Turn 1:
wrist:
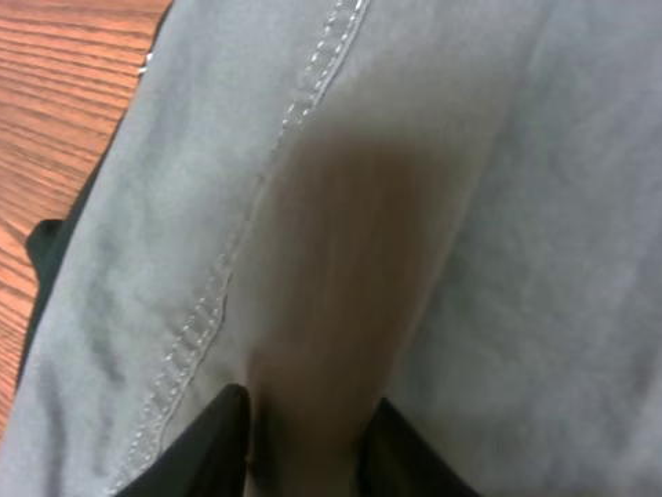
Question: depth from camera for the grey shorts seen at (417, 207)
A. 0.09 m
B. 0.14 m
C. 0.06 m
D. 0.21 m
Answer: A.

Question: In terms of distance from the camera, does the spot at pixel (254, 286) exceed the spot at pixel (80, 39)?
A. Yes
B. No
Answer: B.

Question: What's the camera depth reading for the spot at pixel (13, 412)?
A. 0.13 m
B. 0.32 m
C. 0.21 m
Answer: A.

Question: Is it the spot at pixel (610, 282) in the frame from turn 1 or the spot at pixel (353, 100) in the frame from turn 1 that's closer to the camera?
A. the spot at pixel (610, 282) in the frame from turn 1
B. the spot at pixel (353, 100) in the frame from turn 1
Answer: A.

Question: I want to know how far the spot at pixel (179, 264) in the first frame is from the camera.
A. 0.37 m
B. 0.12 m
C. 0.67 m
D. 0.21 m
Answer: B.

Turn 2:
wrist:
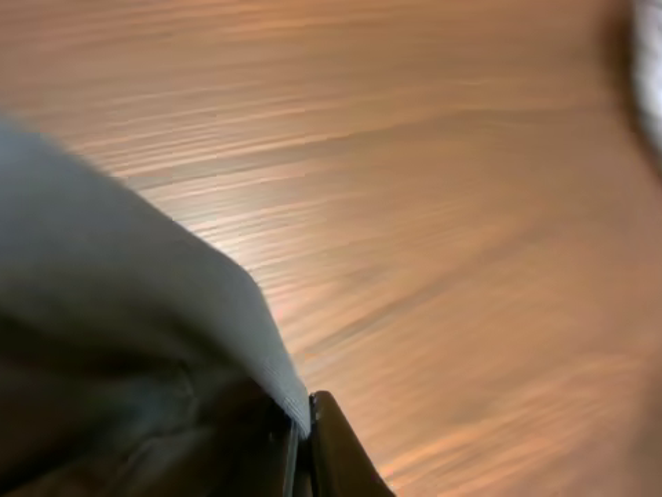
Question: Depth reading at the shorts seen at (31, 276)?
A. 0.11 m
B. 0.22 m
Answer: B.

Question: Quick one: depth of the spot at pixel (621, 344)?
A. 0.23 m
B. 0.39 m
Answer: B.

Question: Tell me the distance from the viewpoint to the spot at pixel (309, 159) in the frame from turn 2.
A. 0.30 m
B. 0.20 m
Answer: A.

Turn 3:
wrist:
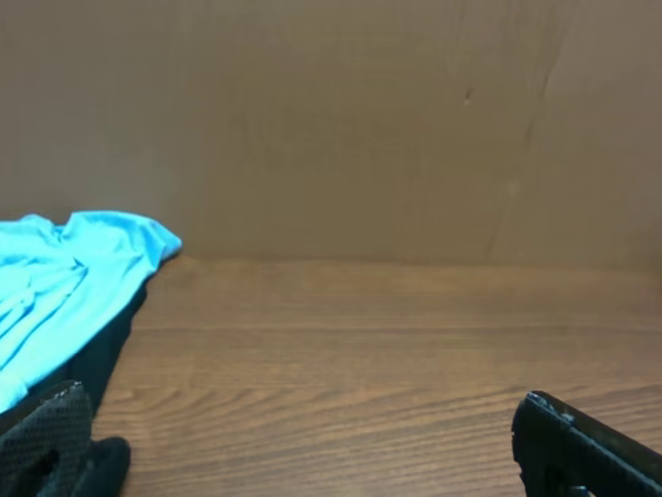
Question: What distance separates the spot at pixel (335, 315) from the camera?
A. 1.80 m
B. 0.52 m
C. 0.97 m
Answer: B.

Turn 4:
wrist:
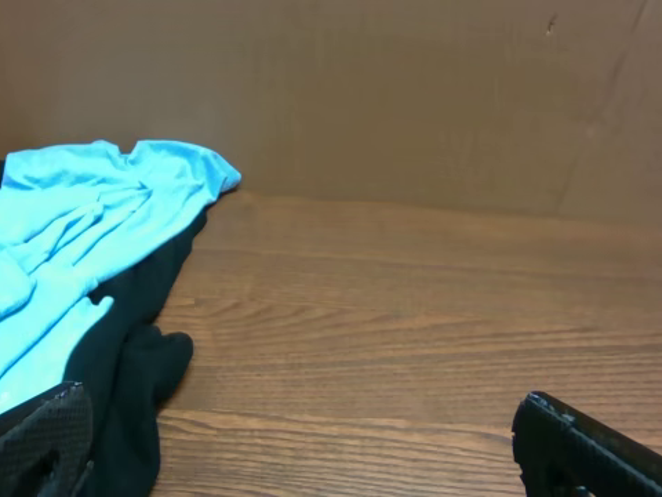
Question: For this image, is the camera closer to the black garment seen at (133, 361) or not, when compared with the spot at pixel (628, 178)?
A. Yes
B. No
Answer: A.

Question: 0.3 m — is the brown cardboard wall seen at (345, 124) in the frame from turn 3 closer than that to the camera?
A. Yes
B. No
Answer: B.

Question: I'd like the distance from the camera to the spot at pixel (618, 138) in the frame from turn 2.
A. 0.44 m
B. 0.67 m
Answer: A.

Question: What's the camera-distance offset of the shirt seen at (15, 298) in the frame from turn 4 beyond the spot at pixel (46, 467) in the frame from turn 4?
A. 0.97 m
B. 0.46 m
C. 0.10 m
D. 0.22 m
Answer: D.

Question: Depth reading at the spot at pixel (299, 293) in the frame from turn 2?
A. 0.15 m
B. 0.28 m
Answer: B.

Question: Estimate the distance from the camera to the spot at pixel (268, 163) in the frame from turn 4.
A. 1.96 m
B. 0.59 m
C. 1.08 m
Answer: B.

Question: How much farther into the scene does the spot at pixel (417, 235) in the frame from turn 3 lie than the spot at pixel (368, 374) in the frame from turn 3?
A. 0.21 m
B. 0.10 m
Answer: A.

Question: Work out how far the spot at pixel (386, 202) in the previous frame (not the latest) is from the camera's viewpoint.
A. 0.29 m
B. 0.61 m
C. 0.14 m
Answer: B.

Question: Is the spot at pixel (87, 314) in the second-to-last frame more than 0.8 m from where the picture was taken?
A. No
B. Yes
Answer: A.

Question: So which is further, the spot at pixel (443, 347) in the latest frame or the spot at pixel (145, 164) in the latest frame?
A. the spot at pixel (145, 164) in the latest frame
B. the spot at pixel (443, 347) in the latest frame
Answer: A.

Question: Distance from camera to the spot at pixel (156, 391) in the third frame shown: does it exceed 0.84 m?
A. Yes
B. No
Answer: B.

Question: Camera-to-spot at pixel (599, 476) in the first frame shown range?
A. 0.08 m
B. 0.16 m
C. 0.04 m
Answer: A.

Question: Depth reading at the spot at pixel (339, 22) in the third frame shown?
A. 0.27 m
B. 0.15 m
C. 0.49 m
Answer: C.

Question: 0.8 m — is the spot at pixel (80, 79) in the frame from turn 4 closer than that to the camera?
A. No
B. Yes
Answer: B.

